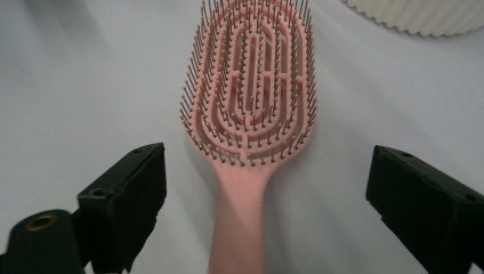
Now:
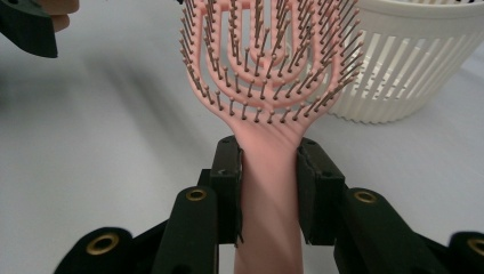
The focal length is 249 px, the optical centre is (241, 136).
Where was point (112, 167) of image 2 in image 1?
[103, 87]
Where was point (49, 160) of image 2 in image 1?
[27, 77]
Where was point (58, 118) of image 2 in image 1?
[31, 25]
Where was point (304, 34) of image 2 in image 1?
moved
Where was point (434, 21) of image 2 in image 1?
out of view
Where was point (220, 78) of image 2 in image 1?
moved
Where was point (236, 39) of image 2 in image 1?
moved
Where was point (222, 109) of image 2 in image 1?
moved
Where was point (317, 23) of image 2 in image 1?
moved
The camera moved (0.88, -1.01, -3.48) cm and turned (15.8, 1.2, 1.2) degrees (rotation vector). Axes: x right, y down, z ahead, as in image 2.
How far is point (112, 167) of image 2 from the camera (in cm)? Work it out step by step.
In image 1: (103, 87)
Lens distortion: small
Without the rotation = (103, 87) rotated by (-15.8, -1.2, -1.2) degrees = (98, 159)
Disparity in x = 98 - 112 = -14 px
Pixels from centre = 98 - 241 = -143 px
Depth = (focal length · move right - pixels from centre · move ahead) / disparity = (249 · 0.88 - (-143) · (-3.48)) / (-14) = (219.12 - 497.64) / (-14) = -278.52 / (-14) = 19.9 cm
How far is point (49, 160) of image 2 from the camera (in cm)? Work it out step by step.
In image 1: (27, 77)
Lens distortion: small
Without the rotation = (27, 77) rotated by (-15.8, -1.2, -1.2) degrees = (23, 151)
Disparity in x = 23 - 49 = -26 px
Pixels from centre = 23 - 241 = -218 px
Depth = (focal length · move right - pixels from centre · move ahead) / disparity = (249 · 0.88 - (-218) · (-3.48)) / (-26) = (219.12 - 758.64) / (-26) = -539.52 / (-26) = 20.8 cm
